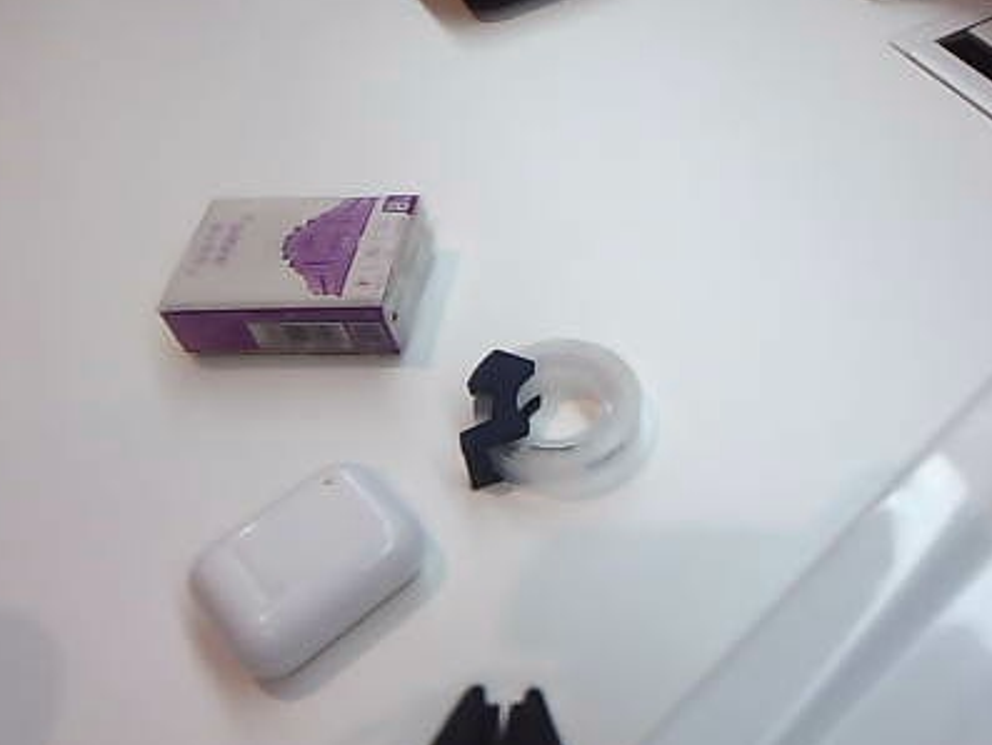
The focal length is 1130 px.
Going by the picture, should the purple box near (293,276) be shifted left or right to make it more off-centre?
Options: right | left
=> left
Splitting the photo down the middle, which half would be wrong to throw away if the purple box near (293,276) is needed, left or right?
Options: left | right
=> left
